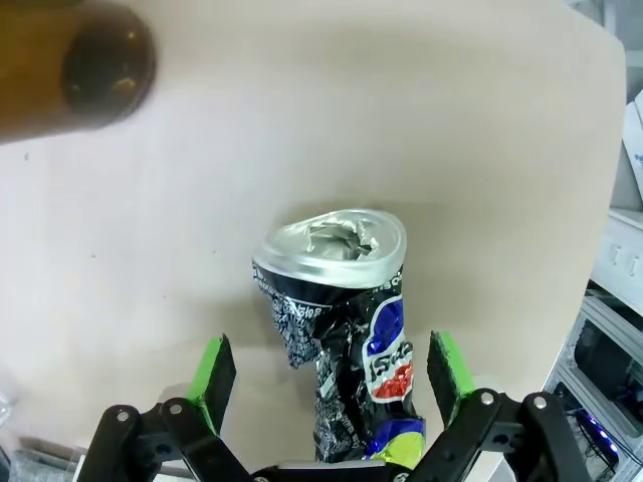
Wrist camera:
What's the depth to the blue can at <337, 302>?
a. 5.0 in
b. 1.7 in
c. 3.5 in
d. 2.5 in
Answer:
a.
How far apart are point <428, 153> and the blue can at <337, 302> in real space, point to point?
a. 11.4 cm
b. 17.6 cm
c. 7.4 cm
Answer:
c.
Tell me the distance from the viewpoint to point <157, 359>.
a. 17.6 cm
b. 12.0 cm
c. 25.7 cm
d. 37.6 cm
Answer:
a.
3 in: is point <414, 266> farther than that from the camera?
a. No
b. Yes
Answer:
b.
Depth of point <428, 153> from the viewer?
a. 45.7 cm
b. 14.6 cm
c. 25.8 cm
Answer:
b.
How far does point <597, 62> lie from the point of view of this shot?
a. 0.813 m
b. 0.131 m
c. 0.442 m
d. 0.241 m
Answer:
b.
